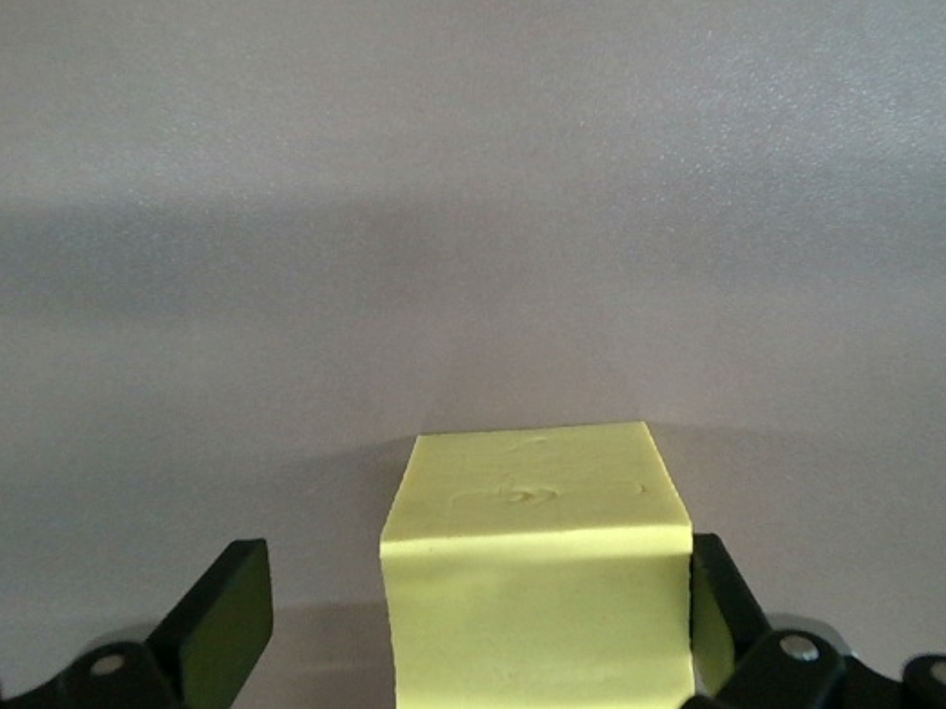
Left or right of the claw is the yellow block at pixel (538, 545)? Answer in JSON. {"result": "right"}
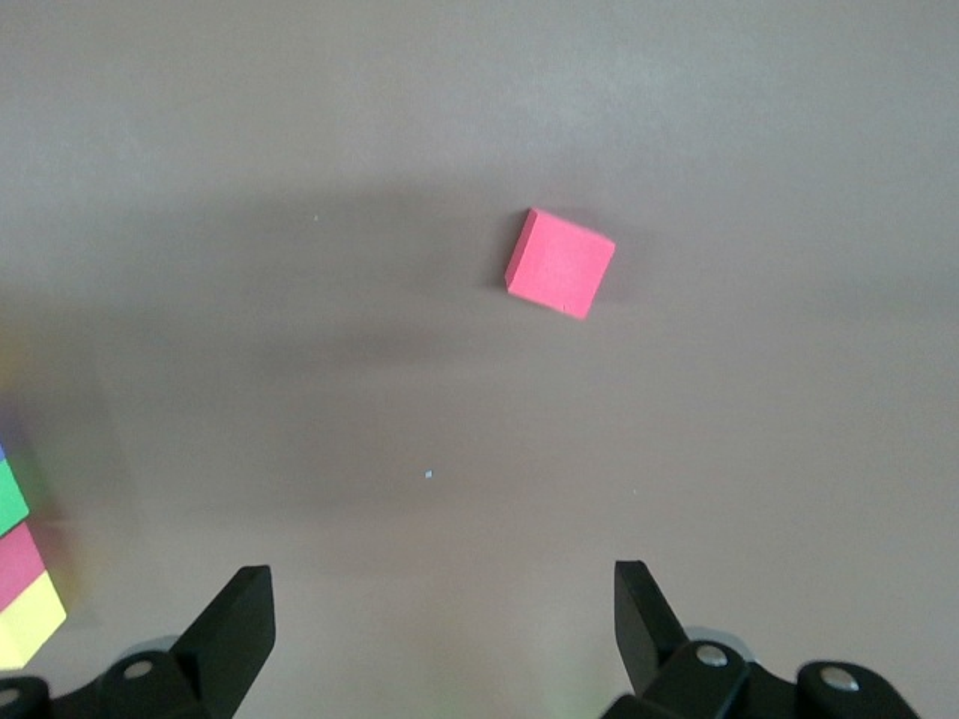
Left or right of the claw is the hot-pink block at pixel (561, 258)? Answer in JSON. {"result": "right"}
